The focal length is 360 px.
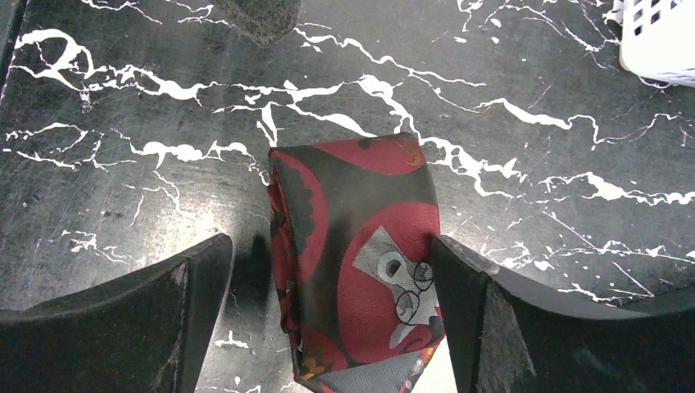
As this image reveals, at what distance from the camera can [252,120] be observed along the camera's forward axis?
193 millimetres

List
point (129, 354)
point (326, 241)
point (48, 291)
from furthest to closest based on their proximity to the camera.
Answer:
point (48, 291) > point (326, 241) > point (129, 354)

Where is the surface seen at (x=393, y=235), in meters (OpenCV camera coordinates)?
(0.018, 0.014, 0.143)

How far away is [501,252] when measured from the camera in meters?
0.212

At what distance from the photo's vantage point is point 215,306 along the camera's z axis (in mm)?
134

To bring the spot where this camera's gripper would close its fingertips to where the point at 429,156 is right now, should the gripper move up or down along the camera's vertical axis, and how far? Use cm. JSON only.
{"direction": "up", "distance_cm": 4.3}

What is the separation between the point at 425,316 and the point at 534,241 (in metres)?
0.111

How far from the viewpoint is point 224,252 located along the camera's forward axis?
0.475 ft

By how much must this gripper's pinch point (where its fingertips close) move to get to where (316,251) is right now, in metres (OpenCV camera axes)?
(-0.004, 0.002, -0.013)

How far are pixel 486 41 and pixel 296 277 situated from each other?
18.8 centimetres

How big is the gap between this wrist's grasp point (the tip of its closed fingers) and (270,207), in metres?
0.056

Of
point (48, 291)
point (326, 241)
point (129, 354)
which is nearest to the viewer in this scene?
point (129, 354)

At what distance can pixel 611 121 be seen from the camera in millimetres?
233

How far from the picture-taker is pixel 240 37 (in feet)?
0.642

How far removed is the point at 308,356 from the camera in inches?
5.37

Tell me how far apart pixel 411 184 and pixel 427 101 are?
0.279 ft

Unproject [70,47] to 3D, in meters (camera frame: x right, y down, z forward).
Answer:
(-0.143, -0.078, 0.181)

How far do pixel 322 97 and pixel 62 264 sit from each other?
157 mm

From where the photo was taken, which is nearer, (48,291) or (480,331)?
(480,331)

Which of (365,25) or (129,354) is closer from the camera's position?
(129,354)

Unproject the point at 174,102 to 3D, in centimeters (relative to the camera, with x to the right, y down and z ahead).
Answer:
(-9.2, -5.2, 18.7)

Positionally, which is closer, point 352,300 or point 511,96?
point 352,300

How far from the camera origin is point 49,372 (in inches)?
2.34

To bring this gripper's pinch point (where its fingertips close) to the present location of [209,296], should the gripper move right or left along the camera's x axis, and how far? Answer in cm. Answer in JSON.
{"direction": "left", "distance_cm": 4.2}

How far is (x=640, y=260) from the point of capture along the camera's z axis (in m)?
0.228

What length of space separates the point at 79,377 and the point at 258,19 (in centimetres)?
8.7

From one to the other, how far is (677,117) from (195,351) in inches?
12.68
